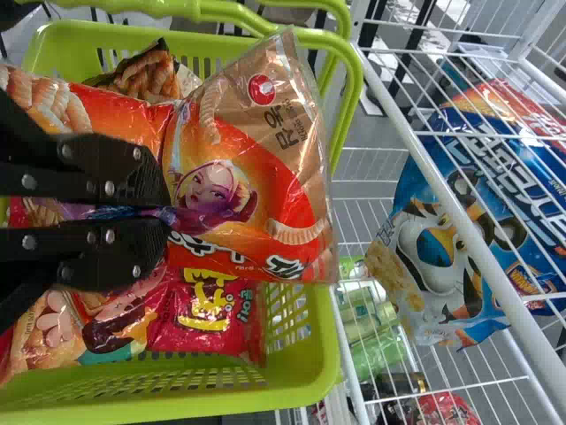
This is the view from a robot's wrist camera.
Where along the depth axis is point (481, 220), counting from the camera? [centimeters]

That's 40 centimeters.

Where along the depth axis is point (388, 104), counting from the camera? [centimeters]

About 33 centimeters from the camera.

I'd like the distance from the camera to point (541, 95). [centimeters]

Somewhere near 43 centimeters.

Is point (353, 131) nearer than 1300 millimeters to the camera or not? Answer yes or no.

No

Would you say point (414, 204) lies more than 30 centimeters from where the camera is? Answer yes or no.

Yes

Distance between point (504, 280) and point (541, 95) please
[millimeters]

Just about 339 millimeters.

